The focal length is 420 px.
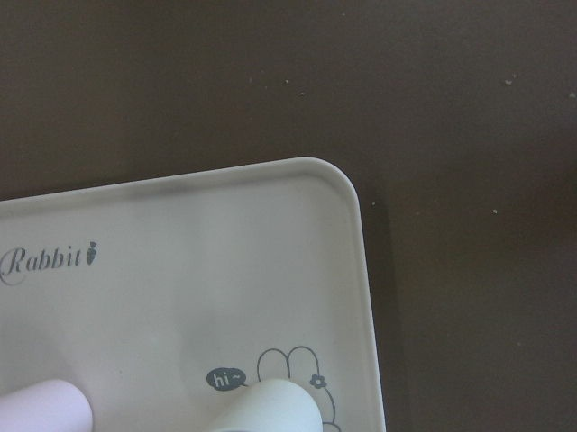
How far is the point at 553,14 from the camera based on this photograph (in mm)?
243

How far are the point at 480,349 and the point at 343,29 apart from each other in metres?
0.22

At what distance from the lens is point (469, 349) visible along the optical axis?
0.843ft

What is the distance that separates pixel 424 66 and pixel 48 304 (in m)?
0.31

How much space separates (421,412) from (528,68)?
22.1 centimetres

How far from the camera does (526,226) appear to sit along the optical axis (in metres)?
0.25

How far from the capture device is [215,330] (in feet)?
0.94

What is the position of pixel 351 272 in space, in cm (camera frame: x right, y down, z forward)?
(3.9, 3.7, 26.7)

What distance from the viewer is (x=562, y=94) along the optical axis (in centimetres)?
24.4

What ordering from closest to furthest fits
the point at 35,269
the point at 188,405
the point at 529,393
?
the point at 529,393 < the point at 188,405 < the point at 35,269

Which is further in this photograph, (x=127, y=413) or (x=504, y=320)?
(x=127, y=413)

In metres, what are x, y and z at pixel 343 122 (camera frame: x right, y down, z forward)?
(0.035, -0.059, 0.268)

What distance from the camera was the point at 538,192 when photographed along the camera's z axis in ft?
0.81

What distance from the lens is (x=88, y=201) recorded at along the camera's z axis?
0.984 ft

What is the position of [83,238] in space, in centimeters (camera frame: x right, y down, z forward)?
(-15.0, 1.7, 30.3)

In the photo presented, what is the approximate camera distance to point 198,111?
286mm

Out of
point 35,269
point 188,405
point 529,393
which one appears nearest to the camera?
point 529,393

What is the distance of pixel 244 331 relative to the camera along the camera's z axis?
11.11 inches

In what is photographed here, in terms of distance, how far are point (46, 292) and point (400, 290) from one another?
256mm

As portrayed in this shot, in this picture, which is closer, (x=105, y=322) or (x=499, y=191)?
(x=499, y=191)

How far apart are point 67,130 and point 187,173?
100 millimetres

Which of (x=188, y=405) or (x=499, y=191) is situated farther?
(x=188, y=405)

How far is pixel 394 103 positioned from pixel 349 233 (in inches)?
3.40
